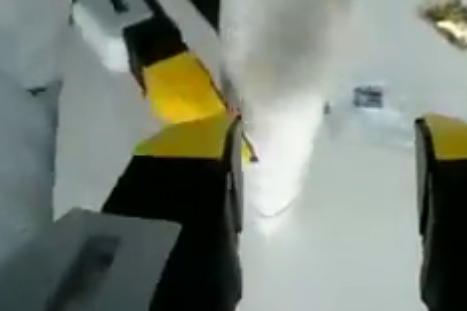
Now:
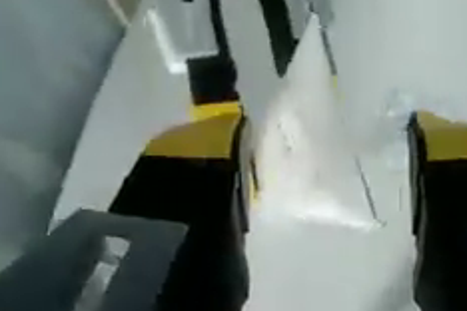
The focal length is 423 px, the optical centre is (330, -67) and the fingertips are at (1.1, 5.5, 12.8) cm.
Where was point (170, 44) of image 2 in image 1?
[102, 32]
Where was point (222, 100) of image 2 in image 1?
[171, 57]
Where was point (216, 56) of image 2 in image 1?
[151, 18]
